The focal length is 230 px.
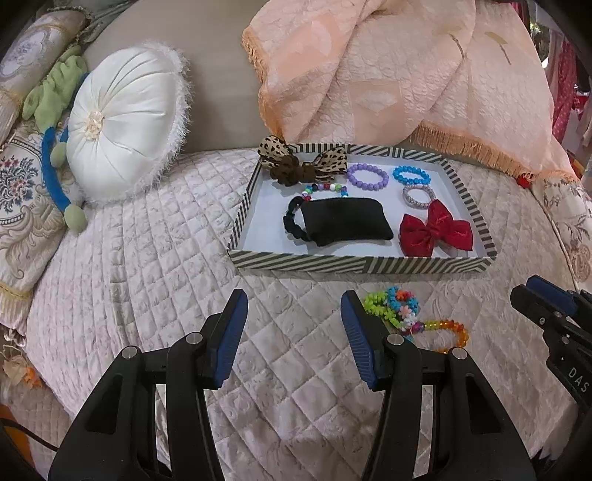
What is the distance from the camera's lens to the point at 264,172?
366 mm

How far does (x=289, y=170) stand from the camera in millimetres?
309

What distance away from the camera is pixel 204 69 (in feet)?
1.184

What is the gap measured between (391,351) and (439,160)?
1.328 ft

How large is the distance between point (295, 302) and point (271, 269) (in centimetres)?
5.1

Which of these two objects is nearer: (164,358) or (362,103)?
(164,358)

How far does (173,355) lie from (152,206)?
15.19 inches

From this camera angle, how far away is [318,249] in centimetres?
26.8

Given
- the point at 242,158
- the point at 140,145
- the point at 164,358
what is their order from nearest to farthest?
the point at 164,358, the point at 140,145, the point at 242,158

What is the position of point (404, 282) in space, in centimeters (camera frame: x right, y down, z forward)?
(12.6, 4.5, 23.5)

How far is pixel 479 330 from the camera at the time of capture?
180 mm

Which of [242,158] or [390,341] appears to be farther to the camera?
[242,158]

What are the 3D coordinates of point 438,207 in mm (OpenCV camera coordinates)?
(194, -47, 259)

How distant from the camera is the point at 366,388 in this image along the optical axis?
169mm

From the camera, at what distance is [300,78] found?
0.319 meters

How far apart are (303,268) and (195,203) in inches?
8.96

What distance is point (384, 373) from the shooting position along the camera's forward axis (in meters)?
0.063
